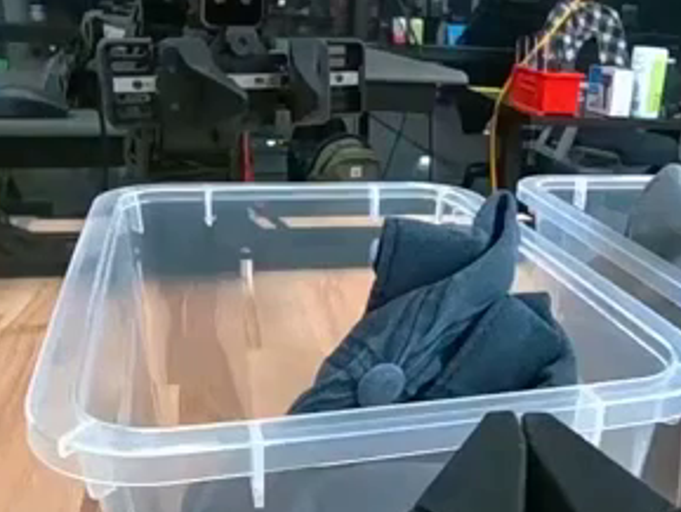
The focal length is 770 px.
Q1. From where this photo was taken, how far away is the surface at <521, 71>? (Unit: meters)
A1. 2.585

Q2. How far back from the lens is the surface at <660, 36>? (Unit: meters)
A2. 4.045

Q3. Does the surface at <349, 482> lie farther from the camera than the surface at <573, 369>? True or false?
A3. False.

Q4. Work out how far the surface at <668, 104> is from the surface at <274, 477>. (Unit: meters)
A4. 2.822

